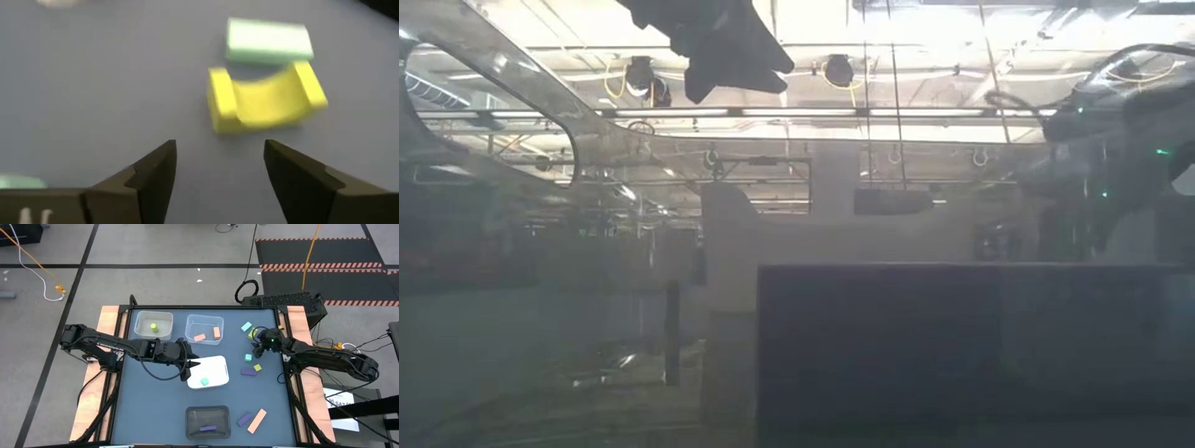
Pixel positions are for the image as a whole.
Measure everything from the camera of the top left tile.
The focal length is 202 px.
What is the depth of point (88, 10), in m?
0.172
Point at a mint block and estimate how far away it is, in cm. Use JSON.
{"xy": [268, 37], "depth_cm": 14.2}
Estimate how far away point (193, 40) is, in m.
0.159
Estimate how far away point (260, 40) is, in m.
0.141
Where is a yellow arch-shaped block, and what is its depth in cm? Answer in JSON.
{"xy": [265, 100], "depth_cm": 12.0}
